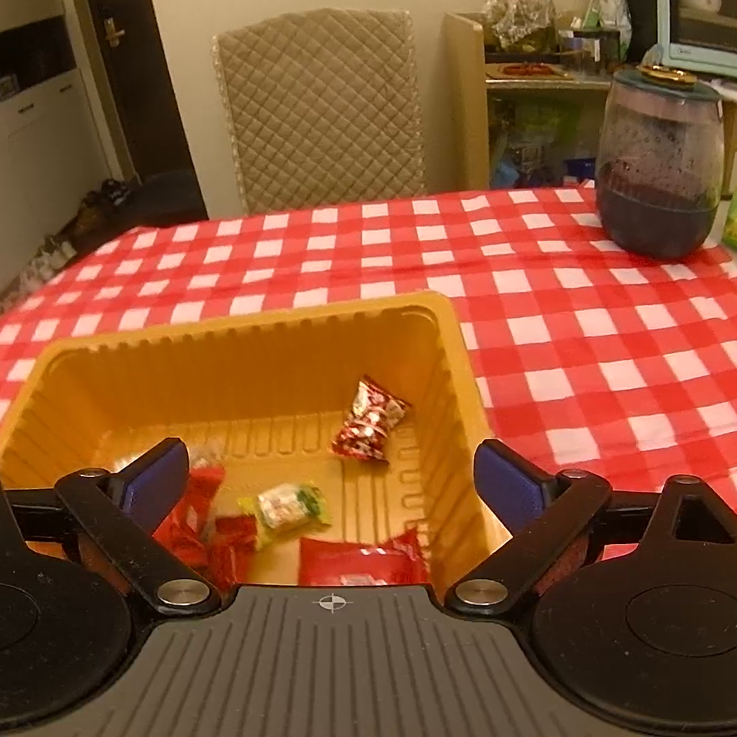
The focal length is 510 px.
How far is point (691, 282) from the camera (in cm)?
36.4
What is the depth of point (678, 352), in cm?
30.8
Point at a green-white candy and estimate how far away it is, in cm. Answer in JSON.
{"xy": [289, 505], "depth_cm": 25.7}
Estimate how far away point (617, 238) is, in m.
0.418
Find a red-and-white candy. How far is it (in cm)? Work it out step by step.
Pixel: (369, 420)
Endpoints: (355, 458), (385, 391)
Size in the image = √((385 − 355)² + (458 − 391)²) = 73 px
Real size ≈ 4.4 cm
Distance = focal length × real size / size in the image = 510 × 4.4 / 73 = 30.7 cm
